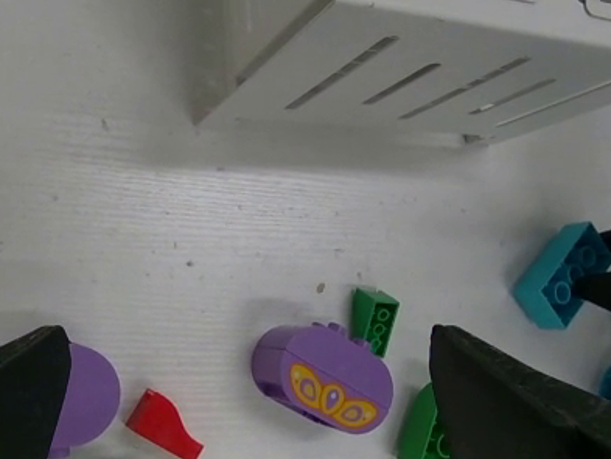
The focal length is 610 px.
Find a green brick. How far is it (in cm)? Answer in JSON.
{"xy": [422, 447], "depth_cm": 31.0}
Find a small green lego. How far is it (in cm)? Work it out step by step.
Position in the image: (373, 310)
Endpoints: (351, 317), (392, 327)
Size in the image = sqrt((392 - 351)^2 + (327 - 317)^2) = 42 px
True size ≈ 2.2 cm
Depth = focal length * true size / size in the image = 610 * 2.2 / 42 = 32.0 cm
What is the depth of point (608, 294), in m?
0.348
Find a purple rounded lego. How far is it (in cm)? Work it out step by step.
Position in the image: (324, 374)
Endpoints: (259, 339), (390, 405)
Size in the image = sqrt((390 - 259)^2 + (405 - 339)^2) = 147 px
True size ≈ 6.9 cm
Depth = focal length * true size / size in the image = 610 * 6.9 / 147 = 28.6 cm
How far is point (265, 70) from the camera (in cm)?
22.4
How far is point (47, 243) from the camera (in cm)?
25.9
